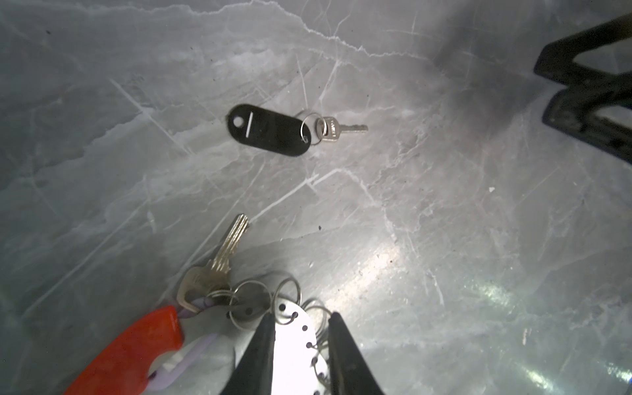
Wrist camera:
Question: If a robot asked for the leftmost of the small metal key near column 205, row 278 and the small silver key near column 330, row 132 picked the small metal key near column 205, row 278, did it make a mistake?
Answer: no

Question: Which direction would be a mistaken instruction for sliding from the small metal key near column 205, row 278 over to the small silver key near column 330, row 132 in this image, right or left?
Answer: left

